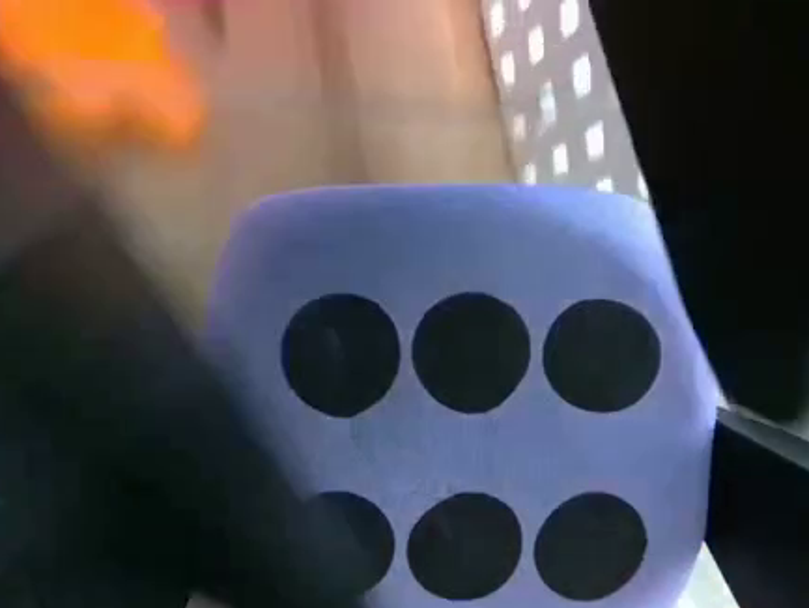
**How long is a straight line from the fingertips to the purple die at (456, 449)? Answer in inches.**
0.7

